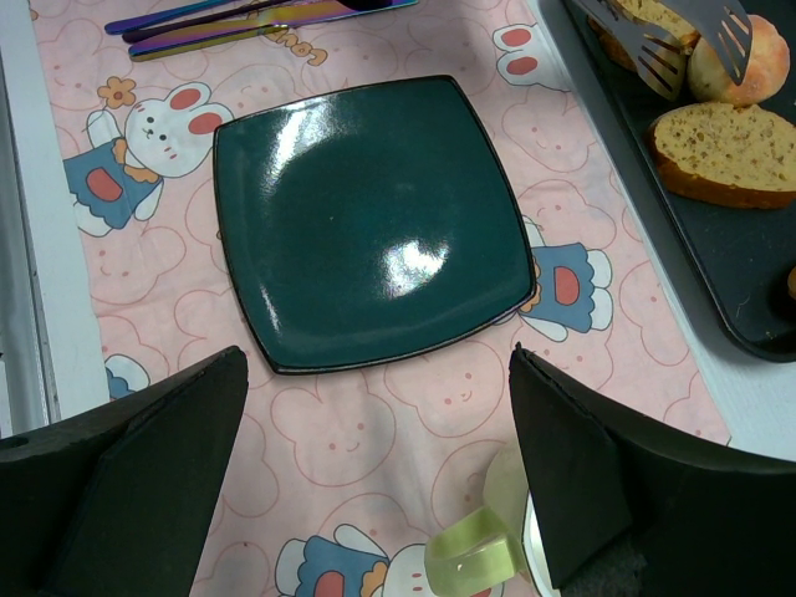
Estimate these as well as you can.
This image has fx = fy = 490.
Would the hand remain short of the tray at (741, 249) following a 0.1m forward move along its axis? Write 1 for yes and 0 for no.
1
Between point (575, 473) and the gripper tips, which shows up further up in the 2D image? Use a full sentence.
The gripper tips are further up in the 2D image.
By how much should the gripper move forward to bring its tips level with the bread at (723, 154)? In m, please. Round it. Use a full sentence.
Measured along the approach axis, the fingertips are short of the bread at (723, 154) by 0.21m.
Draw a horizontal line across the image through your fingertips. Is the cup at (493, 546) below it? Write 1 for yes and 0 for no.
1.
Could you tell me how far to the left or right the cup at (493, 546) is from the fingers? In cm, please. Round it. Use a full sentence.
The arm's lateral step to align the jaws with the cup at (493, 546) is 4cm to the right.
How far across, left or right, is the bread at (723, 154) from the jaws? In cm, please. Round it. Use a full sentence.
The lateral shift required before the jaws line up with the bread at (723, 154) is 23cm to the right.
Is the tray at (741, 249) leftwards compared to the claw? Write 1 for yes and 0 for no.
0
